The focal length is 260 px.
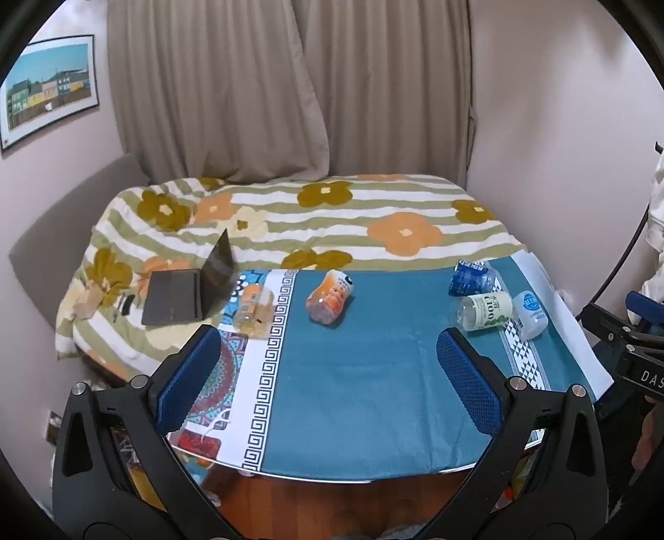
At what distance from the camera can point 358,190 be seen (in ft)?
3.947

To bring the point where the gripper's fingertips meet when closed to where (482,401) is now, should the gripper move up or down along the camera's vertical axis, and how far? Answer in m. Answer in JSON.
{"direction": "down", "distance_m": 0.017}

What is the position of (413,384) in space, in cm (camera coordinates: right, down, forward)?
(12.4, 19.3, 33.2)

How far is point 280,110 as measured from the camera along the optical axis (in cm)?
119.5

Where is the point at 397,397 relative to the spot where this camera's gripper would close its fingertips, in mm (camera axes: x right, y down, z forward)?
(97, 171, 188)

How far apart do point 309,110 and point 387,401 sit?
49.62 inches

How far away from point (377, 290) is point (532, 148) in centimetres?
100.2

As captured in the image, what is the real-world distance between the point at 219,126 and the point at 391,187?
3.437ft

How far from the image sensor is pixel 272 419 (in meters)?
0.301

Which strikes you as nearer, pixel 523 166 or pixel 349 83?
pixel 523 166

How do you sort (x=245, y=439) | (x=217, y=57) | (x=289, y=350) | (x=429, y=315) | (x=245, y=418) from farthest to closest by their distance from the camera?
(x=217, y=57) → (x=429, y=315) → (x=289, y=350) → (x=245, y=418) → (x=245, y=439)

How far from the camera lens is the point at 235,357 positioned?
0.385 m

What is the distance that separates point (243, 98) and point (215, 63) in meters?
0.295

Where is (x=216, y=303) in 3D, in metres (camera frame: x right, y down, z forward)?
(-0.363, 0.157, 0.750)

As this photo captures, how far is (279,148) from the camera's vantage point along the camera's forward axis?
1337 millimetres

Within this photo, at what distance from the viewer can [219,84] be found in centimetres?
110.9

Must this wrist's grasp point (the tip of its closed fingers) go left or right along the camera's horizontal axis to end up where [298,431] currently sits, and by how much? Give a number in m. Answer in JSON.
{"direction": "left", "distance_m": 0.043}

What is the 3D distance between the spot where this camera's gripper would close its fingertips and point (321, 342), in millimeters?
298

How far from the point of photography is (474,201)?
111.6 centimetres

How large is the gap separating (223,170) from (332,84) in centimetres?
85.0

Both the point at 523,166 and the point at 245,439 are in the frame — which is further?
the point at 523,166

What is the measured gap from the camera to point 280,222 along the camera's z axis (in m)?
1.070

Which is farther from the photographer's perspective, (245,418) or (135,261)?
(135,261)

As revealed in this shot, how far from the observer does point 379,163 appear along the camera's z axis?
147.8cm

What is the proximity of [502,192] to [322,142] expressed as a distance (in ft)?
3.217

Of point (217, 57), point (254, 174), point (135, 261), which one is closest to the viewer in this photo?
point (135, 261)

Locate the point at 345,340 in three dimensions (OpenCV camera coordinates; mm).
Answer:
(25, 142, 408)
